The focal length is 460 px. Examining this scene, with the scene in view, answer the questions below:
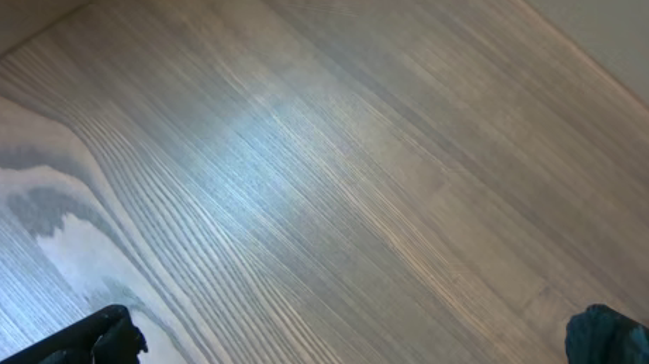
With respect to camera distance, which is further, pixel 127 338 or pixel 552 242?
pixel 552 242

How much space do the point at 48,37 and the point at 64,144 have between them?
147 mm

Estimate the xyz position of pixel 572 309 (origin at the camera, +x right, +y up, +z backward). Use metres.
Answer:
(0.279, -0.145, -0.497)

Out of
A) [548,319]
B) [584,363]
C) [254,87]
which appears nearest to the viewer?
[584,363]

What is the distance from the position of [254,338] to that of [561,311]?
0.338 m

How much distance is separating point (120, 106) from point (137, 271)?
0.197 m

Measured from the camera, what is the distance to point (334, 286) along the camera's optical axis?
1.643 ft

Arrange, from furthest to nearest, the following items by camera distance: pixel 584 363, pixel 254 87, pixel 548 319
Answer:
pixel 254 87 > pixel 548 319 > pixel 584 363

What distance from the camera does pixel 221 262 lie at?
0.506 m

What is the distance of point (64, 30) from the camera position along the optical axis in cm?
58.2

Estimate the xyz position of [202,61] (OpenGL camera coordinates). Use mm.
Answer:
(-151, 150, -575)

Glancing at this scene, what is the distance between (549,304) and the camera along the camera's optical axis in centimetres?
49.9

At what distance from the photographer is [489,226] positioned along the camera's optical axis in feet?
1.715

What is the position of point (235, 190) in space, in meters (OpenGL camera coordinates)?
(-0.099, -0.009, -0.529)

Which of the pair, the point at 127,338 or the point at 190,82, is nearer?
the point at 127,338

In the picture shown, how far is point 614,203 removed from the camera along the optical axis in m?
0.534

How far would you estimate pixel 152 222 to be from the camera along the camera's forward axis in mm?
516

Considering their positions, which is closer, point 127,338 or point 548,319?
point 127,338

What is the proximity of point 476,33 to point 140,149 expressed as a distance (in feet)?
1.483

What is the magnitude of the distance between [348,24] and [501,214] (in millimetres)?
312

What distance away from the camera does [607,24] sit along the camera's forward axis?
54.3cm

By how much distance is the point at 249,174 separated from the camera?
0.535m

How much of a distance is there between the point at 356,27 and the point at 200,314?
0.397 meters
